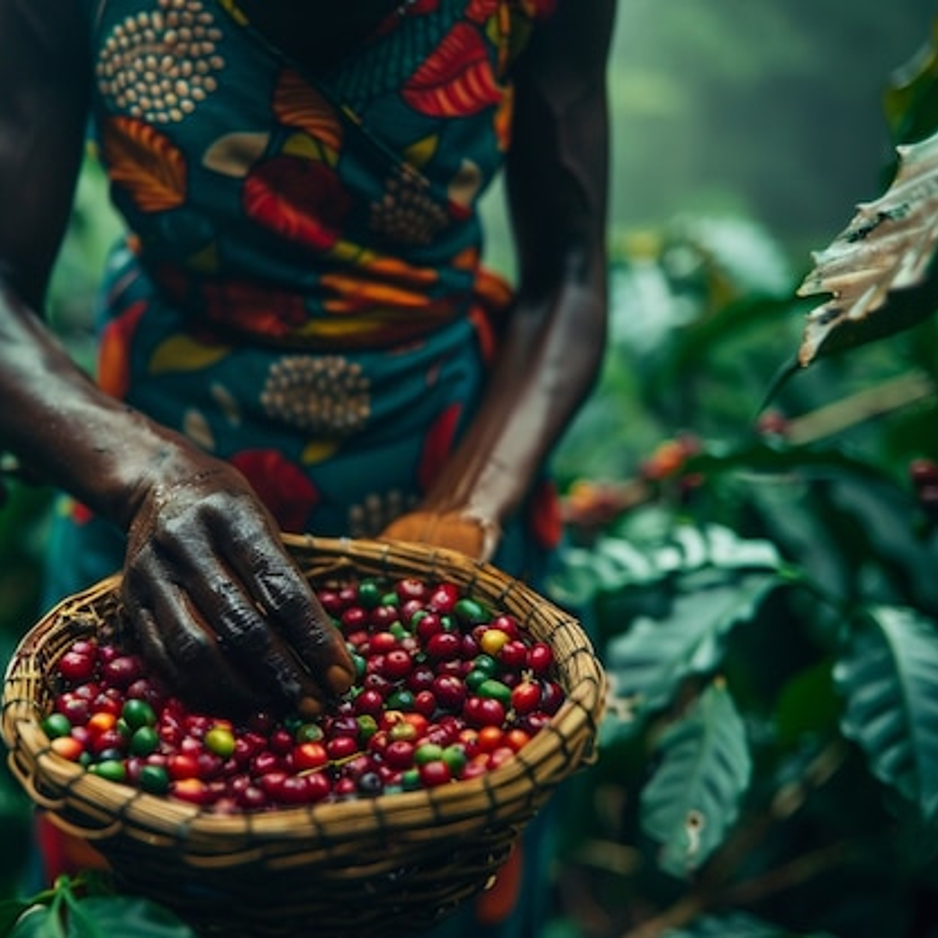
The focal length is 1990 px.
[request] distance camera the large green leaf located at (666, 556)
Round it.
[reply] 57 inches
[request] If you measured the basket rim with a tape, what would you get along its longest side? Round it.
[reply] 11 inches
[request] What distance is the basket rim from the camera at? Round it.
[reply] 36 inches
